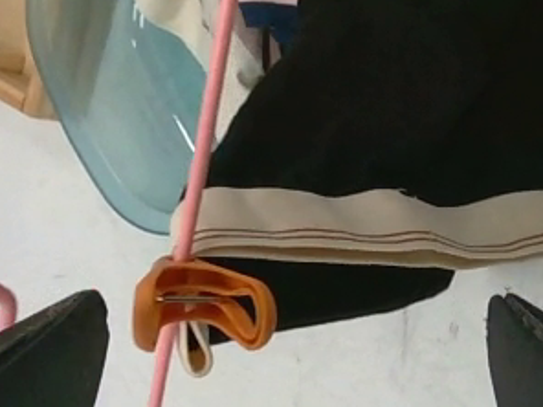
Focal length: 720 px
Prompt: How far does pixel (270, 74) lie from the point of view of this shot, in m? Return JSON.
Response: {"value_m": 0.318}

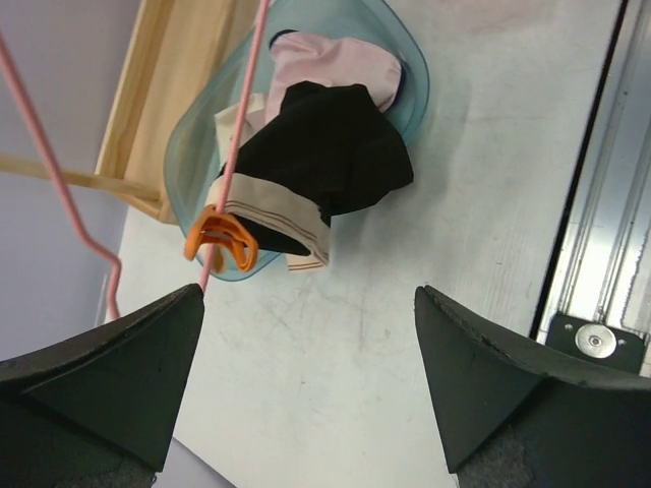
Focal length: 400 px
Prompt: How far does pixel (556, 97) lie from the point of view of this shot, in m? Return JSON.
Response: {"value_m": 0.379}

